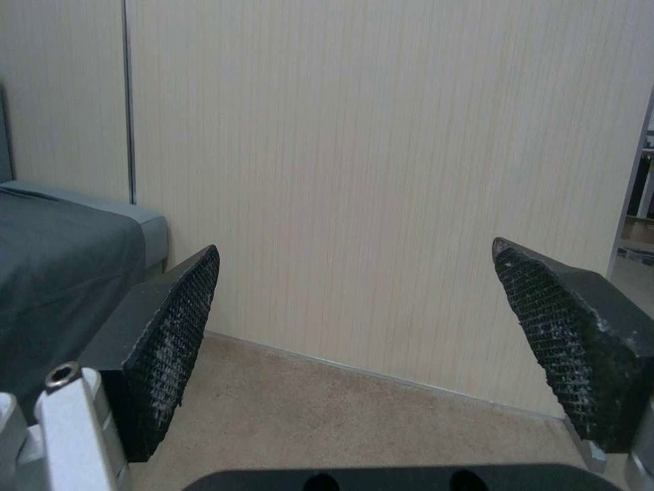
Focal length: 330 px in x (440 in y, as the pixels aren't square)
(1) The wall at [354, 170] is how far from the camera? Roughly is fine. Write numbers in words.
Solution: Eight hundred sixty-five millimetres
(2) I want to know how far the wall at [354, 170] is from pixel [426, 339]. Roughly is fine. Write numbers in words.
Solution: Three hundred ninety-seven millimetres
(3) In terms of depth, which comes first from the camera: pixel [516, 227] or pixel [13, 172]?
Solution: Pixel [516, 227]
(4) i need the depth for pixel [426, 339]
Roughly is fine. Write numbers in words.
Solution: Nine hundred twenty millimetres
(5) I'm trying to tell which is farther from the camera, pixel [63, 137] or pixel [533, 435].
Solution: Pixel [63, 137]
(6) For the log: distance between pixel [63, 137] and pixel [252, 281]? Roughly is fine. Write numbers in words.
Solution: Six hundred eighty millimetres
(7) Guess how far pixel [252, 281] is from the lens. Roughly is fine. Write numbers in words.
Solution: Nine hundred ninety millimetres
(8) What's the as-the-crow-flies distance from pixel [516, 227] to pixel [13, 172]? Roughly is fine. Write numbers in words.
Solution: One thousand five hundred eleven millimetres
